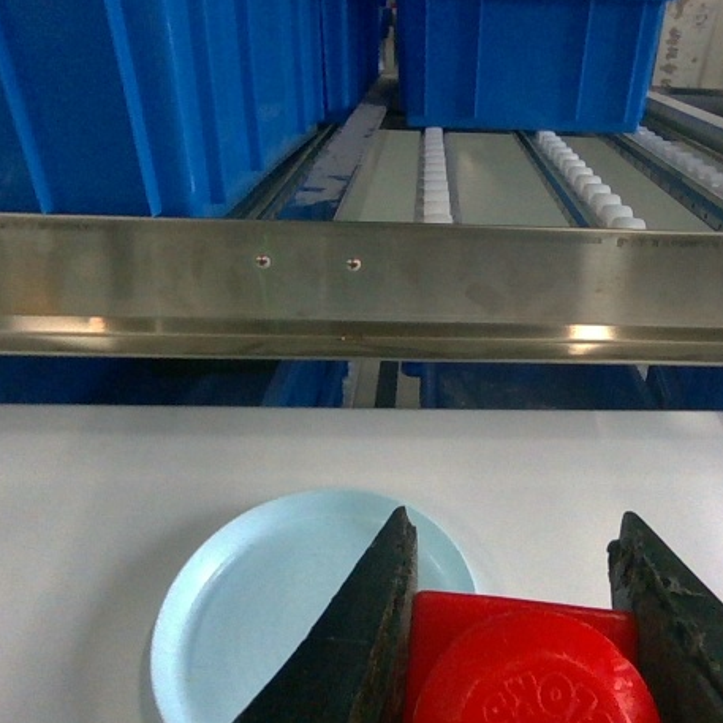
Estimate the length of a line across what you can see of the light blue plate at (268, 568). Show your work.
Actual size ≈ 15.8 cm
Opposite edges: (160, 709), (330, 490)
Size in pixels = √((330 - 160)² + (709 - 490)²) = 277 px
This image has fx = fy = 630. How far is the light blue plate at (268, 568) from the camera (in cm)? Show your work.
Depth = focal length · actual size / size in pixels = 630 · 15.8 / 277 = 35.9 cm
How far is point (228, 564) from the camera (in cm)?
39.0
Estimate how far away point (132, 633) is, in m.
0.360
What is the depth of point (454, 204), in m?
0.554
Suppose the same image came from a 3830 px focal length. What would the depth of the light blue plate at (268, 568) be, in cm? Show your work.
Depth = focal length · actual size / size in pixels = 3830 · 15.8 / 277 = 218.5 cm
